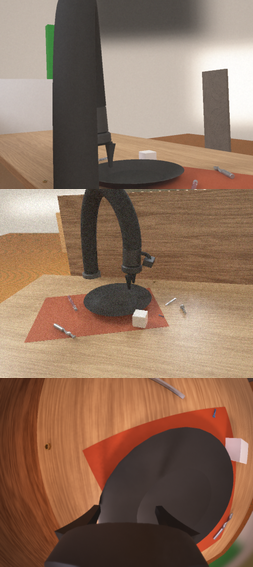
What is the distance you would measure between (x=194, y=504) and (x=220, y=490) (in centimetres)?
6.3

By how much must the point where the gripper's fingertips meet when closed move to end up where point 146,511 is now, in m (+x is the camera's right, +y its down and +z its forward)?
(0.028, 0.015, 0.030)

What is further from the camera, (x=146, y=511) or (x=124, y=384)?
(x=146, y=511)

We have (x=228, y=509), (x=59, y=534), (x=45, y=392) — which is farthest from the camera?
(x=228, y=509)

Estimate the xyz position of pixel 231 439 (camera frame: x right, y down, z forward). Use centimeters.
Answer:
(18.3, -5.8, 9.9)

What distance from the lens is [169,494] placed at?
0.131 m

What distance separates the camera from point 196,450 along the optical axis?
0.354 ft

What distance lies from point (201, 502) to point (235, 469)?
5.17 inches

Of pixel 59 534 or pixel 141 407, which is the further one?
pixel 141 407

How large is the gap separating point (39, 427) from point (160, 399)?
7.18 inches

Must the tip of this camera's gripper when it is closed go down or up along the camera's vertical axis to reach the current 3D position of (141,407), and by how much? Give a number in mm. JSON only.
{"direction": "up", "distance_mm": 122}

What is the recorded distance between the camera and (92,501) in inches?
5.36

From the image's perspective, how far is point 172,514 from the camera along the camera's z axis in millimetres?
141

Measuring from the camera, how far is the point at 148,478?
0.120 metres

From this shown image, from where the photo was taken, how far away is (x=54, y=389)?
9.0cm

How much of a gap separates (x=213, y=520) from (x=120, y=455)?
233 mm

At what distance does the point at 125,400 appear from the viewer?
10.3 cm

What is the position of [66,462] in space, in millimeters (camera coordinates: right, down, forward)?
(-81, -14, 121)

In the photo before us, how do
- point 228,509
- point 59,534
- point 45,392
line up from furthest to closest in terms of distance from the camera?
1. point 228,509
2. point 45,392
3. point 59,534

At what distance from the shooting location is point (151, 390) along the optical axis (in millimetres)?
99

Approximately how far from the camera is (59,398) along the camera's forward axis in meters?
0.096

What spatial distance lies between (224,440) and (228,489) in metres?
0.092

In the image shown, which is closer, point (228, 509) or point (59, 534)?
point (59, 534)

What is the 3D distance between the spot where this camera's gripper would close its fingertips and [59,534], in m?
0.076

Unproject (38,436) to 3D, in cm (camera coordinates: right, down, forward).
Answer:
(-13.8, -5.7, 10.8)

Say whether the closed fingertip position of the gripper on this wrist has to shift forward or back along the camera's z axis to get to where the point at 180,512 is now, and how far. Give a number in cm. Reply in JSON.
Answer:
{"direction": "forward", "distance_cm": 3.4}

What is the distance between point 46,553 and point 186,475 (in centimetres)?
65.7
